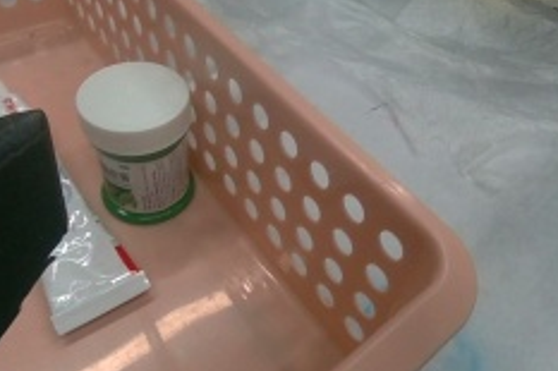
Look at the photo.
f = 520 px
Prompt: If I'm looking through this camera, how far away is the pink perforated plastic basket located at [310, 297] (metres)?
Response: 0.188 metres

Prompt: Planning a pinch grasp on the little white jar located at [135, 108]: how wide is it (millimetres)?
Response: 32 millimetres

